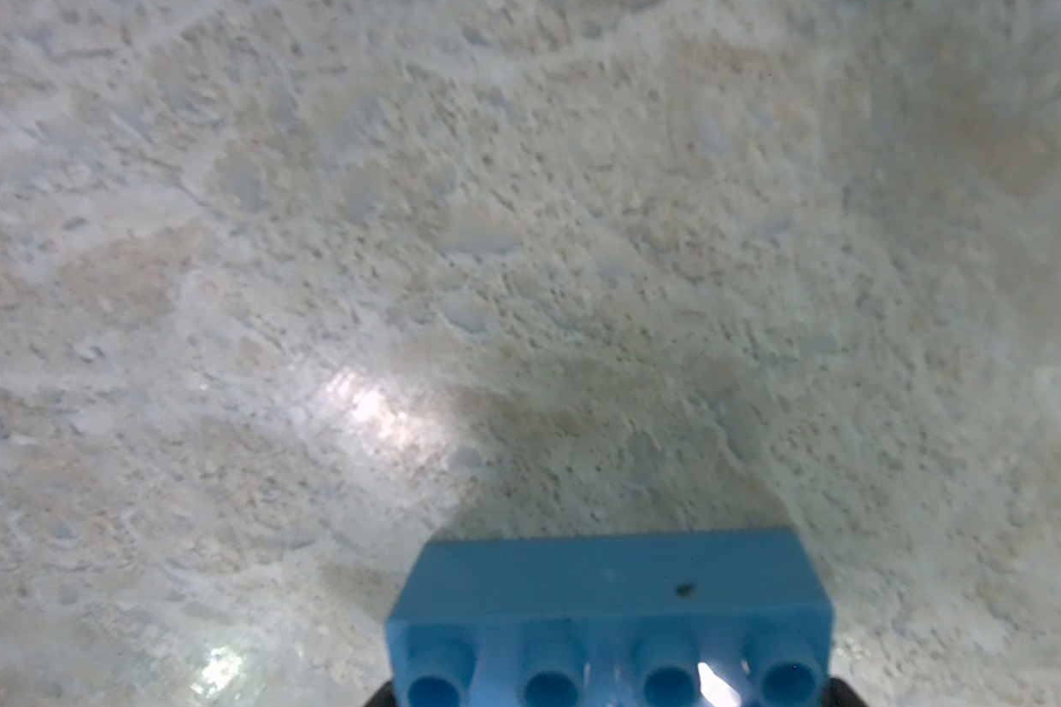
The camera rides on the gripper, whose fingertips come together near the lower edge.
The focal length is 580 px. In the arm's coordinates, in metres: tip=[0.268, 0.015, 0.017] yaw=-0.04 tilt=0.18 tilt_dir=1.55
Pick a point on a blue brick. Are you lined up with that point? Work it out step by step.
Blue brick: at (610, 676)
Where the gripper would land: (613, 700)
Gap right in the picture ≈ 0.000 m
Gap up in the picture ≈ 0.014 m
Picture right, in the arm's axes = (cos(yaw), sin(yaw)) = (cos(-0.04), sin(-0.04)) = (0.999, -0.040)
Picture up, in the arm's axes = (-sin(yaw), cos(yaw)) = (0.040, 0.999)
Move = gap right × picture right + gap up × picture up = 0.000 × (0.999, -0.040) + 0.014 × (0.040, 0.999) = (0.001, 0.014) m
New position = tip + move = (0.268, 0.015) + (0.001, 0.014) = (0.269, 0.029) m
Length of the move = √(0.001² + 0.014²) = 0.014 m
Lined up (within 0.02 m)? 0.014 < 0.02, so yes
